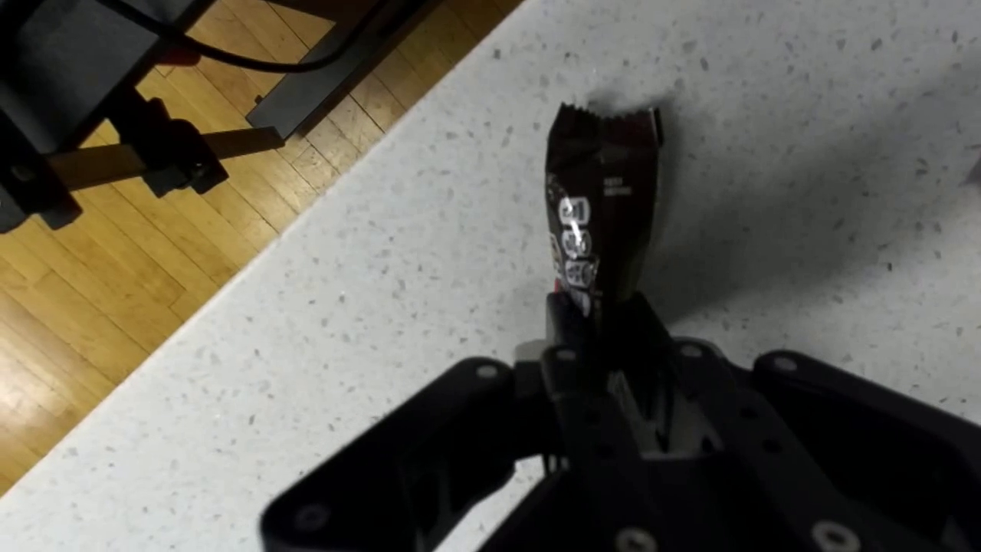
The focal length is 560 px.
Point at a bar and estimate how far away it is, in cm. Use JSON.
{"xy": [605, 204], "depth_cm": 13.9}
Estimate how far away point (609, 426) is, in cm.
9.5
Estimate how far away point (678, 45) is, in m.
0.157
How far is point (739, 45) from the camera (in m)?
0.157
